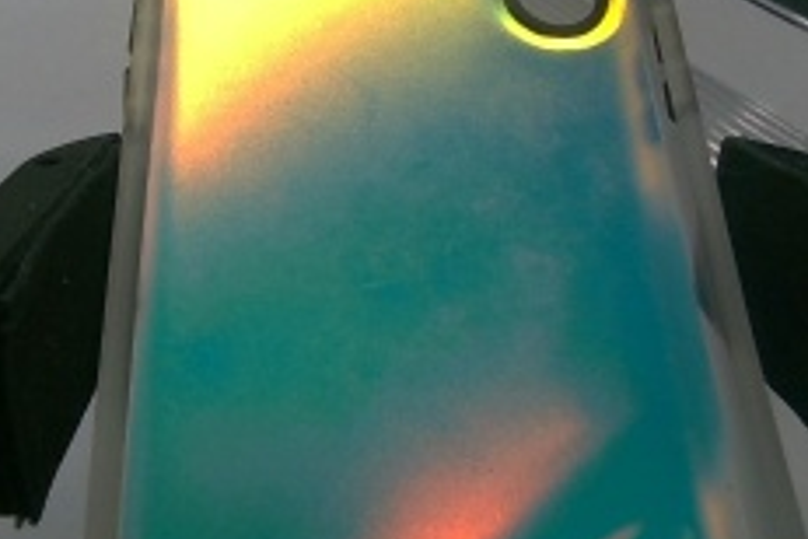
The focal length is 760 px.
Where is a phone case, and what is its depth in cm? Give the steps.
Location: (435, 393)
Edge pixels: (120, 201), (715, 201)
Apparent size = 715 - 120 = 595 px
True size: about 6.6 cm
Depth = focal length * true size / apparent size = 760 * 6.6 / 595 = 8.4 cm
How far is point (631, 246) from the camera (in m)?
0.082
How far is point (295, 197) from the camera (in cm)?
8.5
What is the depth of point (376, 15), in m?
0.094
